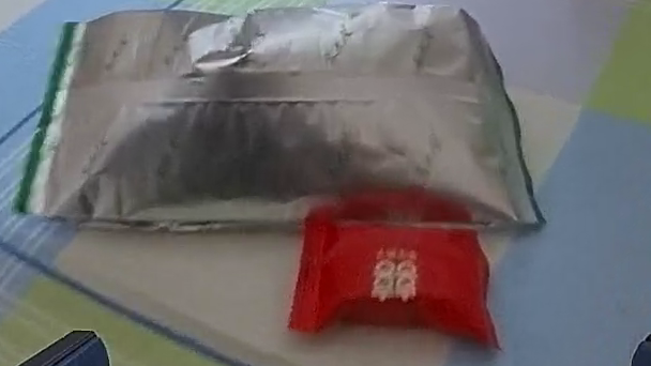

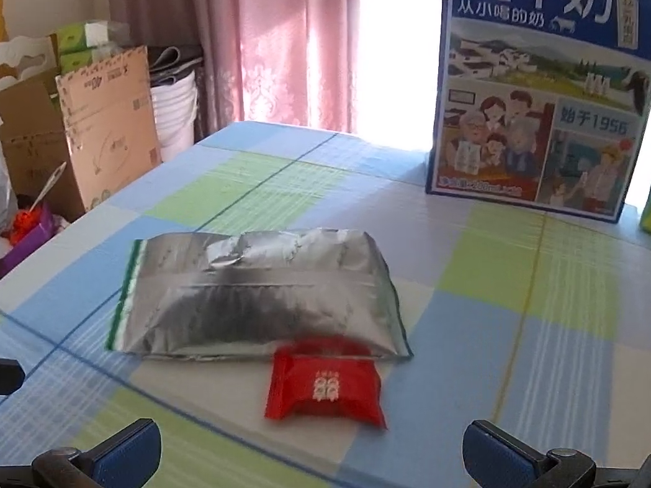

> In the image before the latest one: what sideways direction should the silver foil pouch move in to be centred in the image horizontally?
right
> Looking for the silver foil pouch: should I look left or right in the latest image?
left
